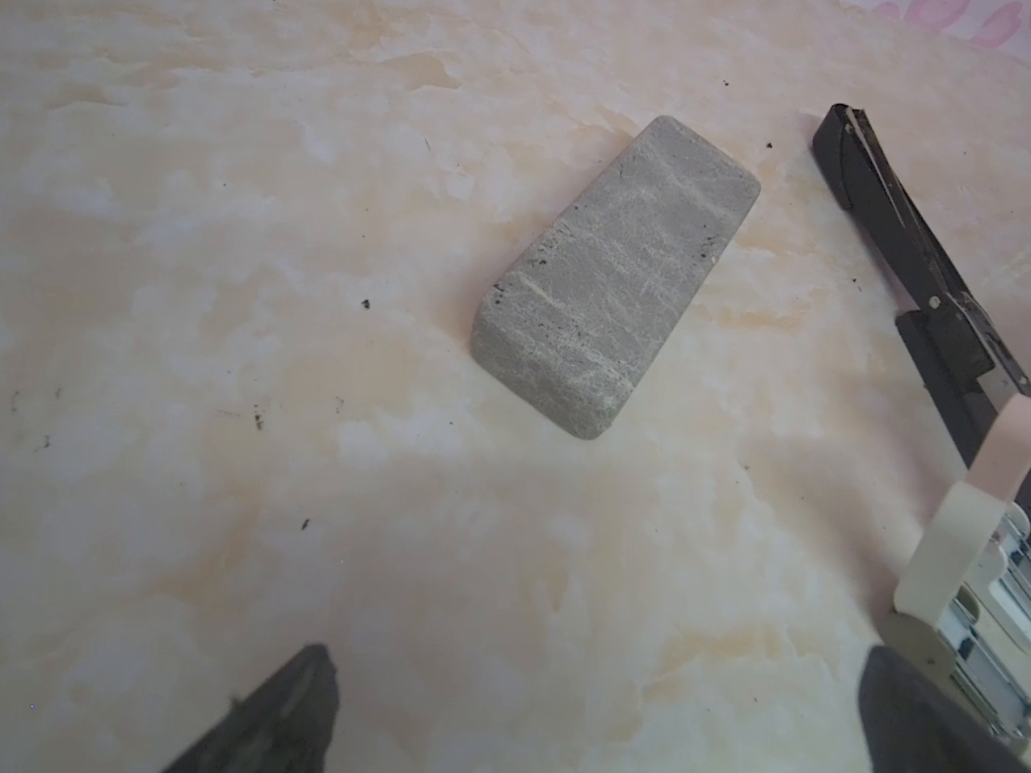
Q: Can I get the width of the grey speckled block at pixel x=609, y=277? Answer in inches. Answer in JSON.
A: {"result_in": 2.5}
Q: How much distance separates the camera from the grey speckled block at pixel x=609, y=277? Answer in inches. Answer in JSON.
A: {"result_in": 8.7}
